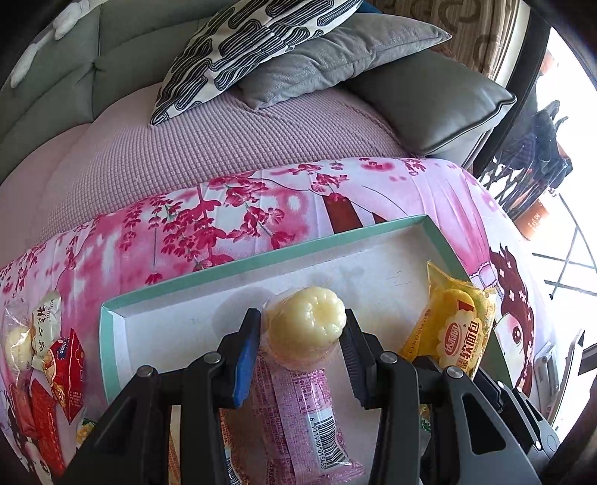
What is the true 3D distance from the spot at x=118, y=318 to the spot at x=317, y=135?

approx. 31.1 cm

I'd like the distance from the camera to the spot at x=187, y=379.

approx. 6.2 cm

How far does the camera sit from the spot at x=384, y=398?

approx. 6.1 cm

